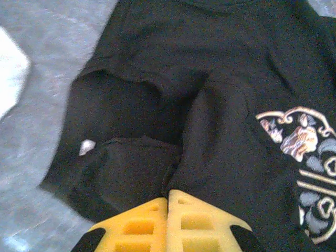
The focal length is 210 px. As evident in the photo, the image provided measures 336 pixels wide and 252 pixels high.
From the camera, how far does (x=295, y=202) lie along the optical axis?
216 mm

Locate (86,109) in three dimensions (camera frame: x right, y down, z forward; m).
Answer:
(-0.077, -0.017, 0.202)

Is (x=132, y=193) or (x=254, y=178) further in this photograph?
(x=254, y=178)

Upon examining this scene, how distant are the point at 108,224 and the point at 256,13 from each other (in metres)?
0.27

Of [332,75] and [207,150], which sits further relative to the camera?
[332,75]

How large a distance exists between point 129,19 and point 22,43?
4.26 inches

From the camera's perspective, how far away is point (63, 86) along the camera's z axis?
0.20 meters

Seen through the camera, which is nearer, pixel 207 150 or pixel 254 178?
pixel 207 150

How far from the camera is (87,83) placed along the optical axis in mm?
204

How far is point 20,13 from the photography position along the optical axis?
203mm

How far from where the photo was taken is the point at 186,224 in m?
0.07

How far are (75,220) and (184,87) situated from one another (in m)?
0.17

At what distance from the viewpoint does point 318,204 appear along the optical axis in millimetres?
228

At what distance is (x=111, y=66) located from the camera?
20.4cm

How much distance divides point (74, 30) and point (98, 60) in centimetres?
4.3

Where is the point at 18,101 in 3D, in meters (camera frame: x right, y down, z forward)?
(-0.140, -0.024, 0.195)

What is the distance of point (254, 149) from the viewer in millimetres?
222
